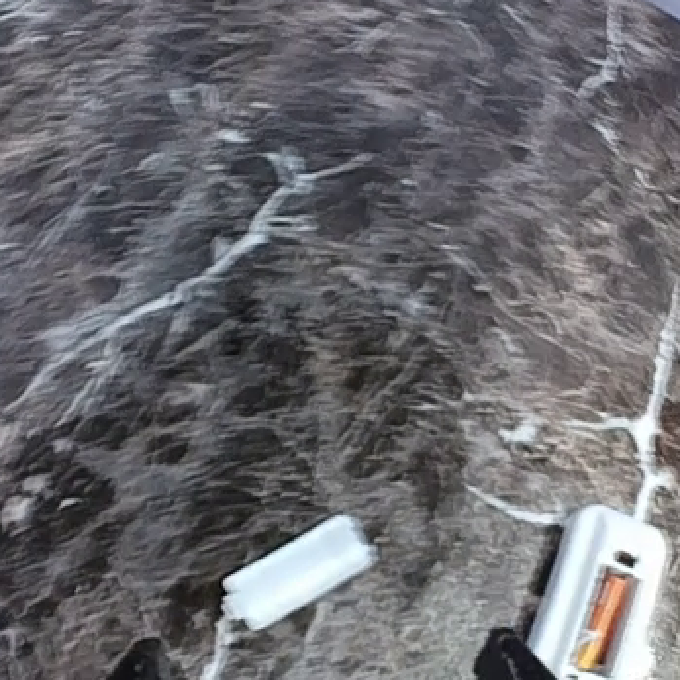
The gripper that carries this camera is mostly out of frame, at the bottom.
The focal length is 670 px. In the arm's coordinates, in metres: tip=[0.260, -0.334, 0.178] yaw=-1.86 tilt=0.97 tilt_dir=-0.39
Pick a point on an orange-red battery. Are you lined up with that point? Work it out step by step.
Orange-red battery: at (598, 635)
Where the gripper would land if it went straight down: (263, 672)
Error right in the image: about 0.134 m
Error up in the image: about 0.005 m
Image right, in the arm's axes = (cos(yaw), sin(yaw)) = (cos(-1.86), sin(-1.86)) = (-0.285, -0.958)
Image up, in the arm's axes = (-sin(yaw), cos(yaw)) = (0.958, -0.285)
Move = error right * image right + error up * image up = 0.134 * (-0.285, -0.958) + 0.005 * (0.958, -0.285) = (-0.033, -0.130) m
New position = tip + move = (0.260, -0.334) + (-0.033, -0.130) = (0.227, -0.464) m
Length of the move = sqrt((-0.033)^2 + (-0.130)^2) = 0.134 m
Lined up (within 0.02 m)? 0.134 >= 0.02, so no
